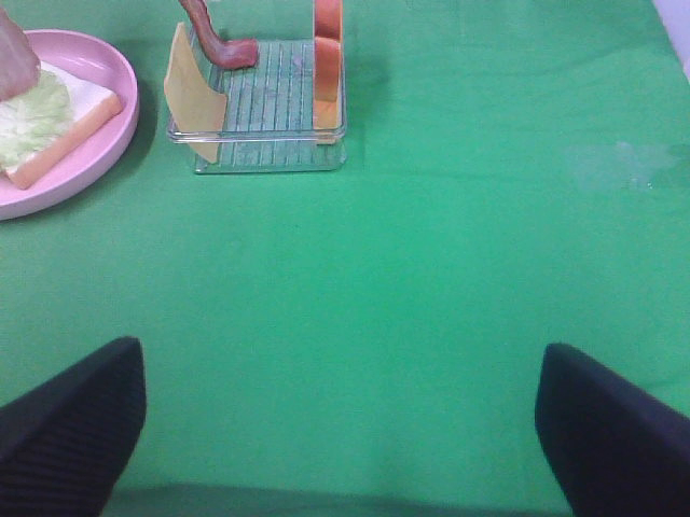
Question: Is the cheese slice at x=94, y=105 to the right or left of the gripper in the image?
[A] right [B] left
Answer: [B]

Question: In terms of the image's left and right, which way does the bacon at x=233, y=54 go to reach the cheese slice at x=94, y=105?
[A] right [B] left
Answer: [B]

